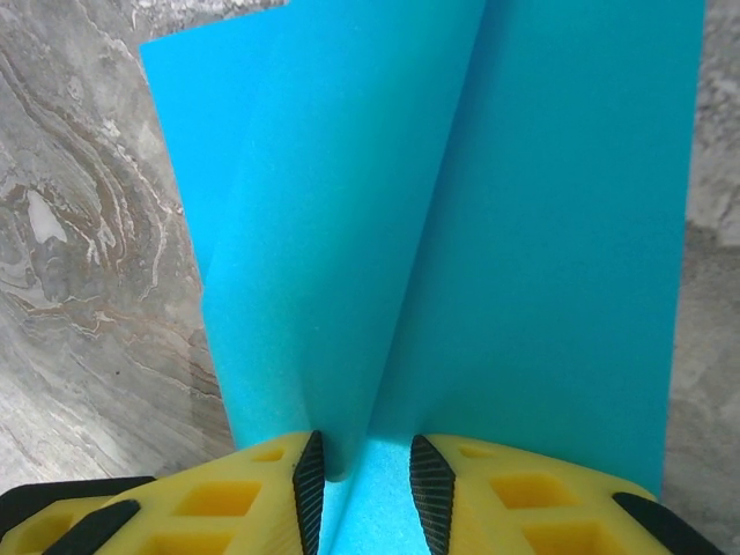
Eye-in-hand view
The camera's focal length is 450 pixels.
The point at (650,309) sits 61 mm from the camera.
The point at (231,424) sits 121 mm from the camera.
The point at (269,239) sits 88 mm from the camera.
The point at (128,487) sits 126 mm from the camera.
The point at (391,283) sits 78 mm from the camera.
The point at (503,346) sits 72 mm from the camera.
